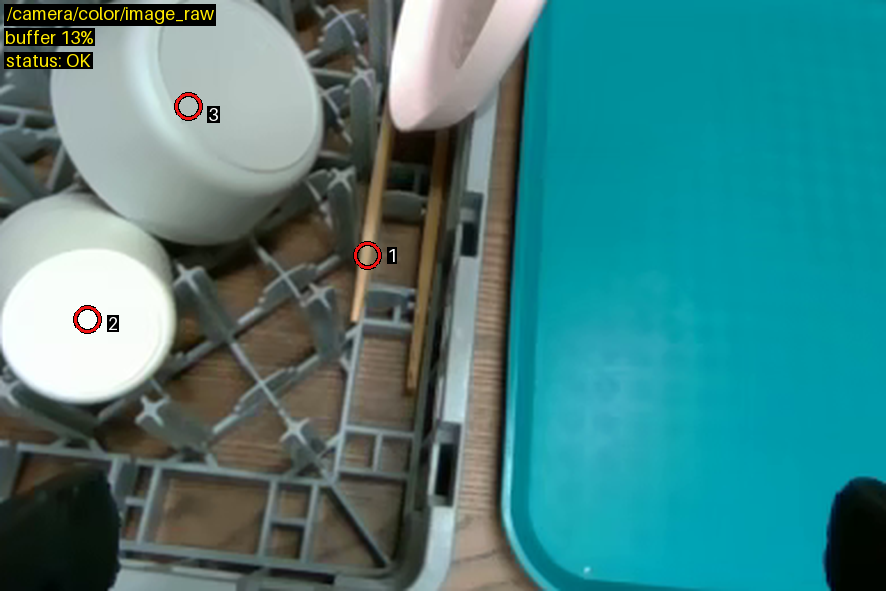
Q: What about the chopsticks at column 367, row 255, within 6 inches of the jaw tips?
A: no
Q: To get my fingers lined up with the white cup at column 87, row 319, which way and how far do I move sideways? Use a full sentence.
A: The off-center distance of the white cup at column 87, row 319 from the gripper centerline is 5.3 inches to the left.
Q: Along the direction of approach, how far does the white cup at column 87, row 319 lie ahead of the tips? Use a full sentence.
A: Looking down the gripper's axis, the fingertips are behind the white cup at column 87, row 319 by 5.9 inches.
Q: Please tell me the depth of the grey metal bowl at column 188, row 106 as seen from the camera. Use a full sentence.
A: The depth at the grey metal bowl at column 188, row 106 is 11.4 inches.
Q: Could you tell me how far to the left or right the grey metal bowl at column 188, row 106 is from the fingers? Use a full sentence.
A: Laterally, the grey metal bowl at column 188, row 106 lies away from the gripper tips by 4.4 inches to the left.
